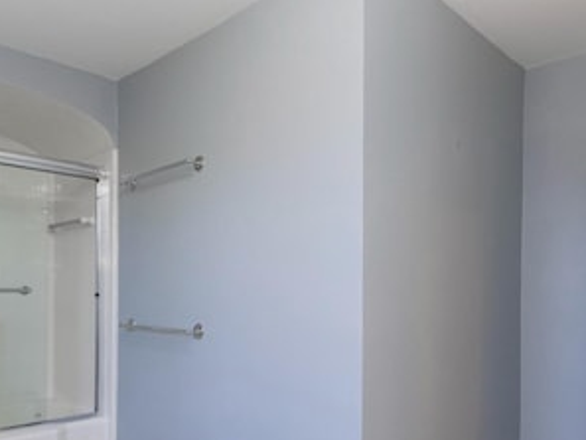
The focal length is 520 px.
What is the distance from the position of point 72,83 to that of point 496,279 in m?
2.35

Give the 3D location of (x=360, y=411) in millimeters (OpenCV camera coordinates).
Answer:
(212, 638, 1695)

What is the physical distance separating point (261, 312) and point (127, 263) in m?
1.11

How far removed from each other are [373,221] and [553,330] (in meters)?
1.46

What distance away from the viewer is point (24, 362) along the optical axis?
2.99 metres

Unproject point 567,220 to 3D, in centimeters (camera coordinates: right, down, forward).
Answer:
(130, 3, 278)

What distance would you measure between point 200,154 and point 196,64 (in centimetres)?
43

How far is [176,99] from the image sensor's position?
2539 millimetres

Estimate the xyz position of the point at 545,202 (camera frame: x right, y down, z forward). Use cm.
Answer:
(122, -6, 284)

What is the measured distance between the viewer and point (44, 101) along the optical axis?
2.65 metres

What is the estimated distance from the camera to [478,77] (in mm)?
2561

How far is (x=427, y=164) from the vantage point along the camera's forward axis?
2148 millimetres

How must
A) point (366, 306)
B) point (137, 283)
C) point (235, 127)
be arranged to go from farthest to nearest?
1. point (137, 283)
2. point (235, 127)
3. point (366, 306)

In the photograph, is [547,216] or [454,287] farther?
[547,216]

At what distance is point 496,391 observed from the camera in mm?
2525

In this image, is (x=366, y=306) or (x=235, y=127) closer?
(x=366, y=306)

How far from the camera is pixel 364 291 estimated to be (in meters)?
1.75

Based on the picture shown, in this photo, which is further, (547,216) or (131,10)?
(547,216)

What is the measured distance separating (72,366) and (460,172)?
2431 mm

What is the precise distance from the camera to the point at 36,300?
3.12 m

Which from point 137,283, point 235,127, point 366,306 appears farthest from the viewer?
point 137,283

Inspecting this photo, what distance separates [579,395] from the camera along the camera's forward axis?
2625 millimetres

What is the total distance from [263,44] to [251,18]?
0.48ft
